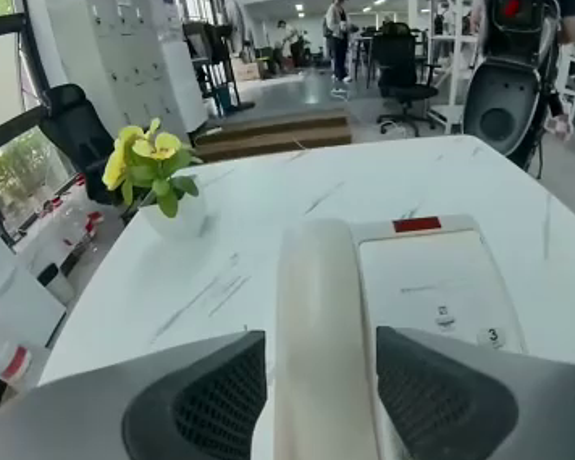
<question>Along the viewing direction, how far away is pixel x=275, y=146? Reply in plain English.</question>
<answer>The range from the camera to pixel x=275, y=146 is 7.7 feet.</answer>
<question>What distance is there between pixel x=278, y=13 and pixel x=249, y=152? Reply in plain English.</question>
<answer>The Euclidean distance from pixel x=278, y=13 to pixel x=249, y=152 measures 13.5 feet.</answer>
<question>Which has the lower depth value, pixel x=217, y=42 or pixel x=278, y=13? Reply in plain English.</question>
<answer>Depth-wise, of pixel x=217, y=42 and pixel x=278, y=13, the nearer is pixel x=217, y=42.</answer>
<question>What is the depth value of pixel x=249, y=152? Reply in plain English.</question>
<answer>The depth of pixel x=249, y=152 is 7.9 feet.</answer>
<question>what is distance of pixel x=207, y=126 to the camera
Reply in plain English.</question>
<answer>Along the camera's viewing axis, pixel x=207, y=126 is 9.5 feet out.</answer>
